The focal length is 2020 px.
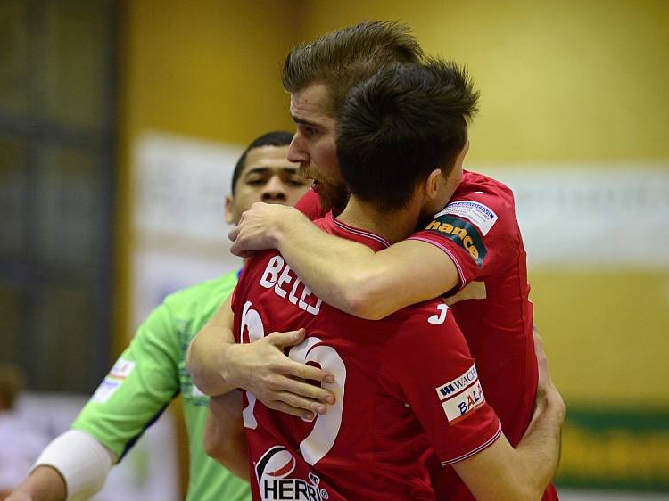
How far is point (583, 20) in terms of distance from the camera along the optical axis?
16.8 meters

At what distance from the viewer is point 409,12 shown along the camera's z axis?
17664mm

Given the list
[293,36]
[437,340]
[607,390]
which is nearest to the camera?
[437,340]

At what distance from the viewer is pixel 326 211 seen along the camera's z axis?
13.5ft

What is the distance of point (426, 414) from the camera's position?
128 inches

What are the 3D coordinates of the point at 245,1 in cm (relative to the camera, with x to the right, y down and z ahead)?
(-84, -236, 1911)

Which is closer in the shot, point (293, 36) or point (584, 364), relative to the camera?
point (584, 364)

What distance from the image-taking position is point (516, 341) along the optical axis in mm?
3648

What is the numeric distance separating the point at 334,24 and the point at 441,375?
1558 cm

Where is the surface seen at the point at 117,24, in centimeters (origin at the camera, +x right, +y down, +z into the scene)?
(-193, -201, 1794)

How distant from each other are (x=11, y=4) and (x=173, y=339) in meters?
11.5

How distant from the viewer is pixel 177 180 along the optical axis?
56.9 ft

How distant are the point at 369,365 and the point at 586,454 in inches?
504

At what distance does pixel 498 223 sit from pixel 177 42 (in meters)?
14.6

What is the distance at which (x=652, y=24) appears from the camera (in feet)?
54.2

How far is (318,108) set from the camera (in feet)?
12.8

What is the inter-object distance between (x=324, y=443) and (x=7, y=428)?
905 cm

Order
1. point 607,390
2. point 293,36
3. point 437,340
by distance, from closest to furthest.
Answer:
point 437,340 < point 607,390 < point 293,36

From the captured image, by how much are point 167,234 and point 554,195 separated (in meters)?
3.35

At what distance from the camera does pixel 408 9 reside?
17.7 m

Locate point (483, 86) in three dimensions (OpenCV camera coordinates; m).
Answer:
(1.26, -1.39, 17.07)

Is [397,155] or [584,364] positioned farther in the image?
[584,364]
